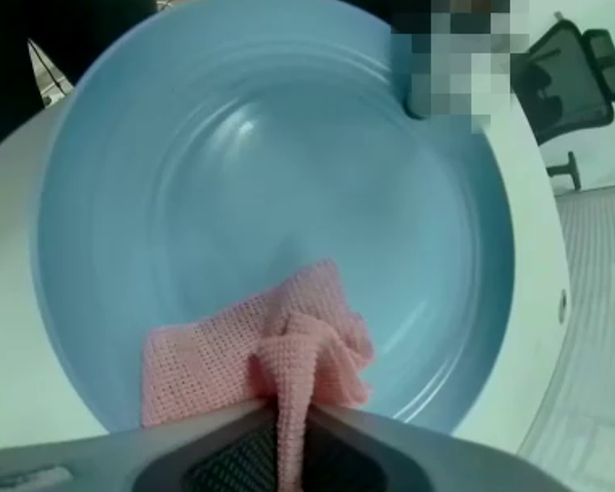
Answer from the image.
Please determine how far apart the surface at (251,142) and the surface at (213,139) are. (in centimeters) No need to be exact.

Approx. 2 centimetres

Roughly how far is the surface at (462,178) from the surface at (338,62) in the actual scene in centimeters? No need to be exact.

Approx. 12 centimetres

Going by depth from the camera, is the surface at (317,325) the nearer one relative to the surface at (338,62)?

Yep

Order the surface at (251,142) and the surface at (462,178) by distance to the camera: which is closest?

The surface at (251,142)

